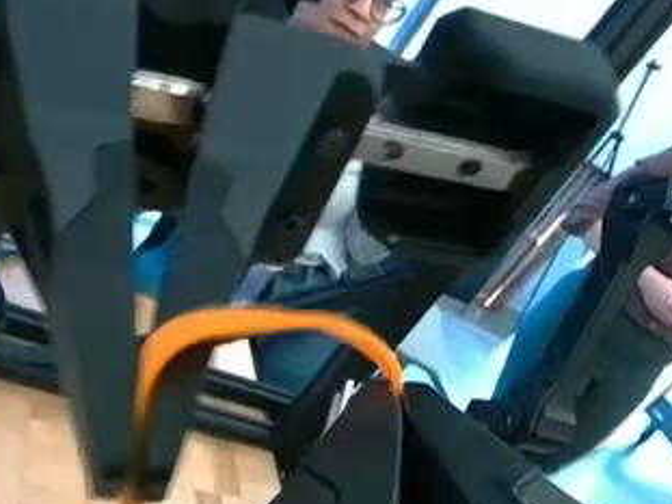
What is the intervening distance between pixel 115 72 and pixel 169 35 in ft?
0.071

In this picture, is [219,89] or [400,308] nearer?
[219,89]

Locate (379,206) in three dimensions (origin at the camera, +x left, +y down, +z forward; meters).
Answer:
(-0.011, -0.012, 0.183)

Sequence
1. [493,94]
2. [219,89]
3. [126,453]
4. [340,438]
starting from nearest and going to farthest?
[340,438] < [126,453] < [219,89] < [493,94]

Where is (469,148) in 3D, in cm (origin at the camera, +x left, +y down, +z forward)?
(-3.1, -2.4, 16.2)

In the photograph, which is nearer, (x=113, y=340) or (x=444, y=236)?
(x=113, y=340)

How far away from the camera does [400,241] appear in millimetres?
180

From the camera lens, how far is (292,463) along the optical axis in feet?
2.223

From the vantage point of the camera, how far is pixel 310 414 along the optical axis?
2.173ft

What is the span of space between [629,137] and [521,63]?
3.592 m

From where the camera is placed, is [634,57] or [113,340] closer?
[113,340]

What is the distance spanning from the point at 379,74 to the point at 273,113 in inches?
1.07

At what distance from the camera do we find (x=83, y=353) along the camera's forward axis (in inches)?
4.13

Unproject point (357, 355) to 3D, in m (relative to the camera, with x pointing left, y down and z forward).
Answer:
(-0.019, 0.095, 0.635)

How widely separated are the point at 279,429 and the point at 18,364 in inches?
9.89

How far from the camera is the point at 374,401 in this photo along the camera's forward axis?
0.314 feet

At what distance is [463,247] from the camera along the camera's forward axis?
0.178 m

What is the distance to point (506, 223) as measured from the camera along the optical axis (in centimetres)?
17.6

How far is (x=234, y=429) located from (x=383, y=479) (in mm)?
608

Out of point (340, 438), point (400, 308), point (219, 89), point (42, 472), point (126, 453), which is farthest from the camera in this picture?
point (400, 308)

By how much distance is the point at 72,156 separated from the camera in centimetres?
11.3

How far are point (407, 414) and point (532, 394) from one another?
0.682 meters

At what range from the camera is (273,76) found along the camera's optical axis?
13.9cm
